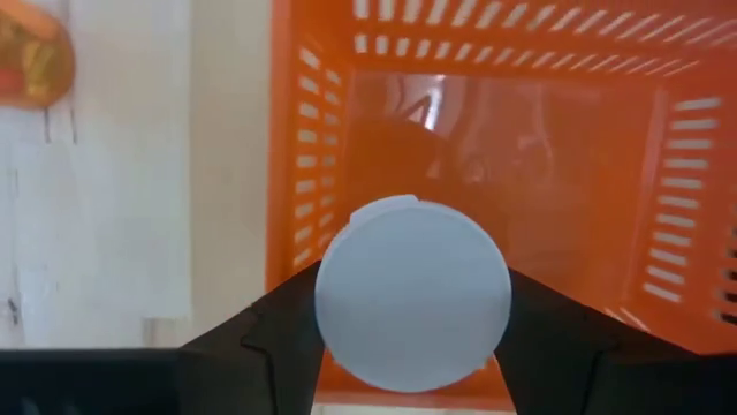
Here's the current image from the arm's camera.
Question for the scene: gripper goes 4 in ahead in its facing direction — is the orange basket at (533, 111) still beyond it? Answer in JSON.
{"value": false}
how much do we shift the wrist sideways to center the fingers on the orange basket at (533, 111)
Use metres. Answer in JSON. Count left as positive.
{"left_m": -0.051}
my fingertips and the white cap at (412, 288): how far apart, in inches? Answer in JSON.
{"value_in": 1.0}
